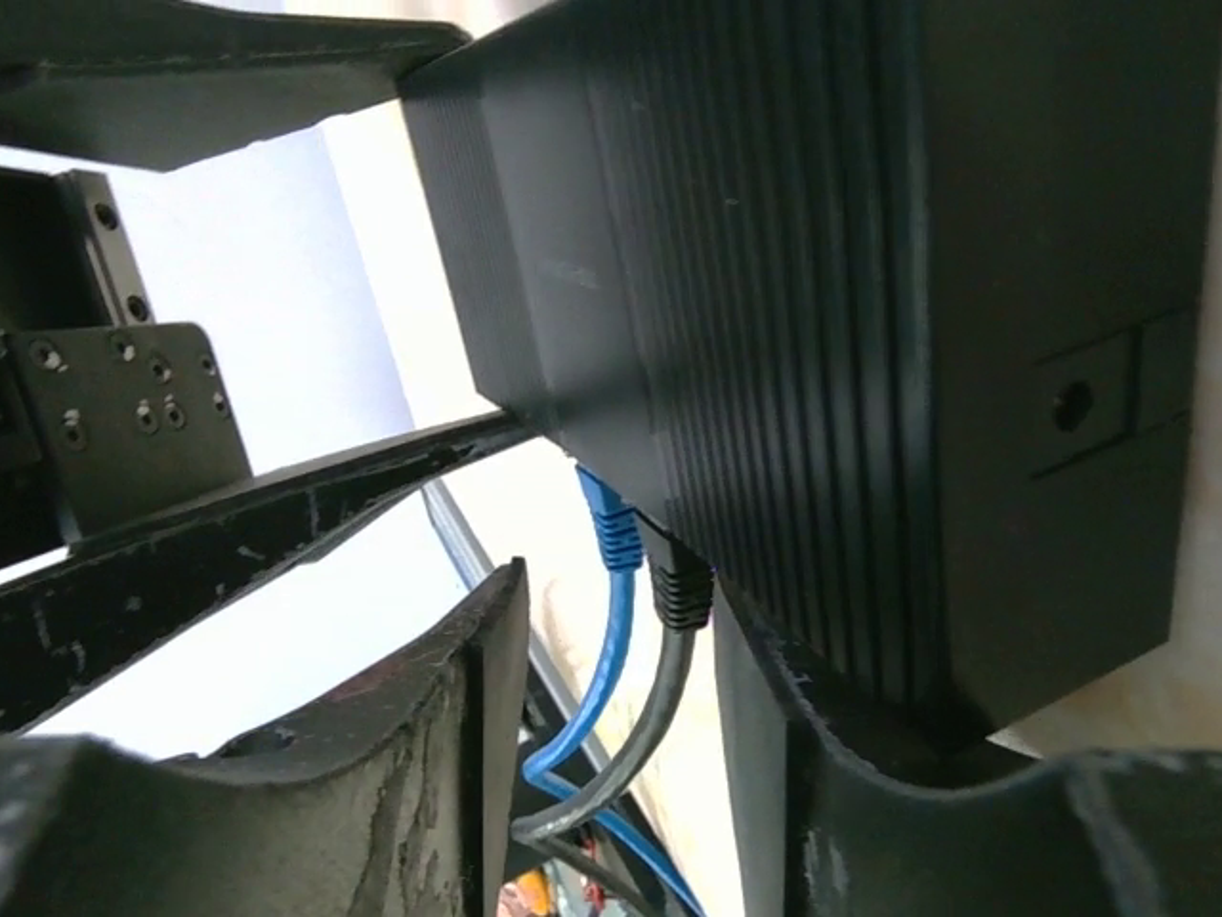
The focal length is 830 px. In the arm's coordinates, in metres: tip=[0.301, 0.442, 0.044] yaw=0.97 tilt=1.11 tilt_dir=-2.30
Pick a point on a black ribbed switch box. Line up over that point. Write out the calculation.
Black ribbed switch box: at (818, 220)
Spot straight below the gripper: (660, 562)
Error right in the image ≈ 0.042 m
Error up in the image ≈ 0.088 m
Image right, in the arm's axes = (cos(yaw), sin(yaw)) = (cos(0.97), sin(0.97)) = (0.565, 0.825)
Image up, in the arm's axes = (-sin(yaw), cos(yaw)) = (-0.825, 0.565)
Move = error right × image right + error up × image up = 0.042 × (0.565, 0.825) + 0.088 × (-0.825, 0.565) = (-0.049, 0.084) m
Target = tip + move = (0.301, 0.442) + (-0.049, 0.084) = (0.252, 0.526) m
Length of the move = √((-0.049)² + 0.084²) = 0.097 m
Lined up to begin with (within 0.02 m)? 0.097 ≥ 0.02, so no
